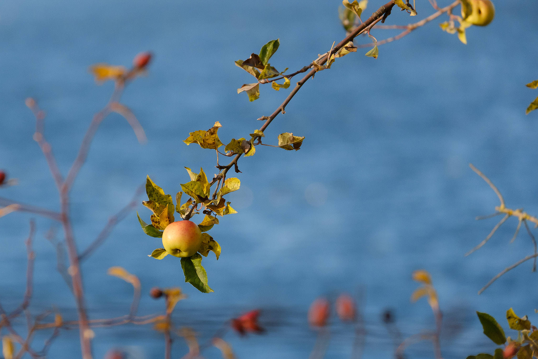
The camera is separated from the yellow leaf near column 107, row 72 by 88.8 cm.
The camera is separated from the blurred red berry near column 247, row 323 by 84.5 cm.
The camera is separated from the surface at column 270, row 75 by 62.0 cm.
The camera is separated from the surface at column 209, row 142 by 61.1 cm.
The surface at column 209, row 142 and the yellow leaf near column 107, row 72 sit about 33.2 cm from each other.
